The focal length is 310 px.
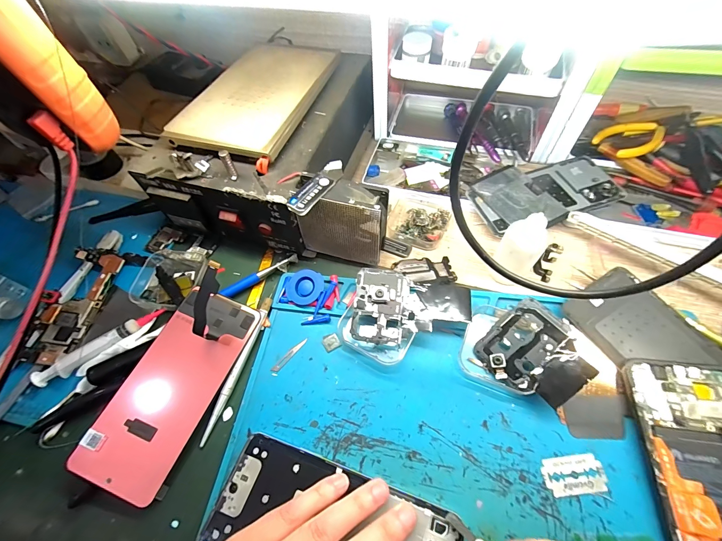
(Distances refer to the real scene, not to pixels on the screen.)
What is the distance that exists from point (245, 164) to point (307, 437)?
0.245 meters

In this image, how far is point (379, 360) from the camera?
268mm

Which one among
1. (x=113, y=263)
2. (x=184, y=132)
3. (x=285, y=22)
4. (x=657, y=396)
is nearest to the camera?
(x=657, y=396)

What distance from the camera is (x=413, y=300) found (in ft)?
0.899

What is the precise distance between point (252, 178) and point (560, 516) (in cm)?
34.5

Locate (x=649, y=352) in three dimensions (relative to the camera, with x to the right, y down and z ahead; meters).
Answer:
(0.231, 0.066, 0.246)

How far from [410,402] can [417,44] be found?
36.1 cm

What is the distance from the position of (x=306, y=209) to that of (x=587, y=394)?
264 millimetres

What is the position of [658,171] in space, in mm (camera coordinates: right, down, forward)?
(325, -108, 337)

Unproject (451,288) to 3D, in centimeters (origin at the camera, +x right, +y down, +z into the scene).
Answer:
(8.0, 1.6, 27.5)

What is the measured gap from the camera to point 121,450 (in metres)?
0.232

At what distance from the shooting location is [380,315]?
0.271 meters

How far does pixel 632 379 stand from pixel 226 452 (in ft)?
1.034

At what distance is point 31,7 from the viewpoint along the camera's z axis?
0.173 meters

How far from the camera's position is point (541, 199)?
1.094 ft

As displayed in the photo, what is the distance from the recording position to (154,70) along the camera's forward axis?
47.6 cm

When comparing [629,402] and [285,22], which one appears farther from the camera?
[285,22]

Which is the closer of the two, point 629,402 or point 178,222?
point 629,402

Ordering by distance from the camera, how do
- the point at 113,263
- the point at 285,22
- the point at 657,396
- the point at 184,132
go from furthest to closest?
1. the point at 285,22
2. the point at 113,263
3. the point at 184,132
4. the point at 657,396

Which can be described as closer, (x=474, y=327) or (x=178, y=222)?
(x=474, y=327)

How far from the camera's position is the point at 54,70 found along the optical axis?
7.28 inches

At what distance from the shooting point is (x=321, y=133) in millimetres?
307

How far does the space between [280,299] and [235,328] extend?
48mm
